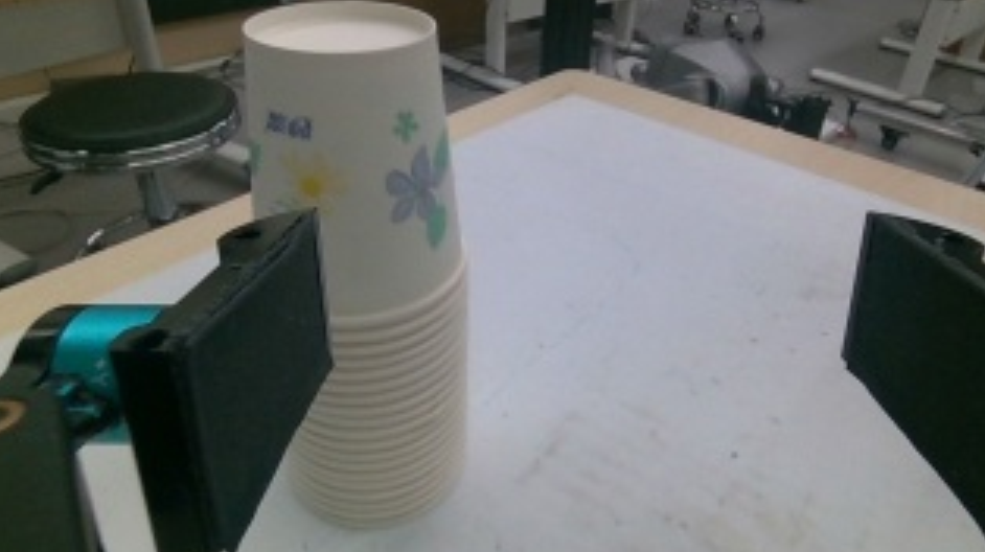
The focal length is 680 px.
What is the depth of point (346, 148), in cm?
18.2
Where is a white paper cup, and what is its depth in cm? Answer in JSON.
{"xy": [343, 83], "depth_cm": 17.4}
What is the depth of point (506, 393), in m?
0.320
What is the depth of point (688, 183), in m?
0.511
